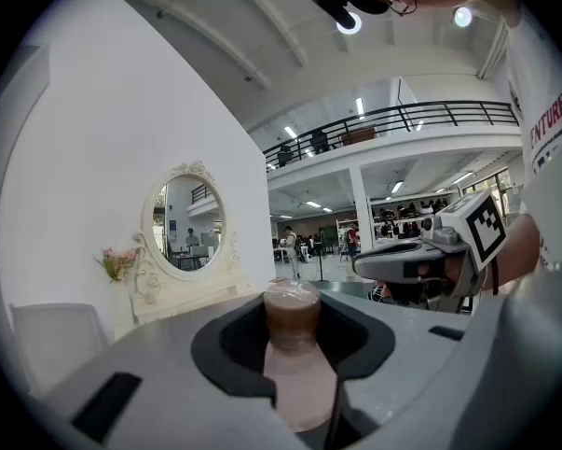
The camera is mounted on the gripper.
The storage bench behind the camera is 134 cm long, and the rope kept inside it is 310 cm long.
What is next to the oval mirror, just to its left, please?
Pink flowers

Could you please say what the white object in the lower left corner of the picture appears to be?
A white chair

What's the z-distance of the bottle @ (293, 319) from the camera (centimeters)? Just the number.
8

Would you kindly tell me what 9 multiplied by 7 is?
9 multiplied by 7 is 63.

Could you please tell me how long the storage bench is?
134 cm

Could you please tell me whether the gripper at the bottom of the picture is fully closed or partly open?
It is partly open, with an object between its jaws.

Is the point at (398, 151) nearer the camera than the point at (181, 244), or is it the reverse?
point at (181, 244)

